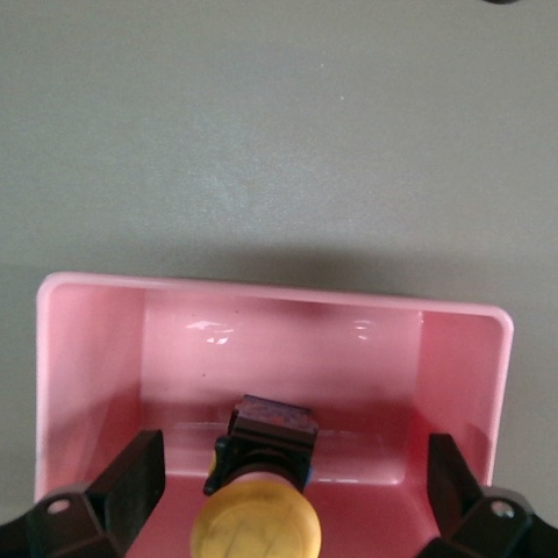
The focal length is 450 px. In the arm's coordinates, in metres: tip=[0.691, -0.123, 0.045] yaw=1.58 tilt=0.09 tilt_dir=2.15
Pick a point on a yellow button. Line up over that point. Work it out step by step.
Yellow button: at (257, 524)
Where the gripper would land: (300, 444)
Gap right in the image ~ -0.013 m
Gap up in the image ~ -0.009 m
Image right, in the arm's axes = (cos(yaw), sin(yaw)) = (cos(1.58), sin(1.58)) = (-0.009, 1.000)
Image up, in the arm's axes = (-sin(yaw), cos(yaw)) = (-1.000, -0.009)
Move = gap right * image right + gap up * image up = -0.013 * (-0.009, 1.000) + (-0.009) * (-1.000, -0.009) = (0.009, -0.013) m
Target = tip + move = (0.691, -0.123) + (0.009, -0.013) = (0.700, -0.136) m
Distance to move = sqrt(0.009**2 + (-0.013)**2) = 0.016 m
Lined up to begin with (within 0.02 m)? 0.016 < 0.02, so yes
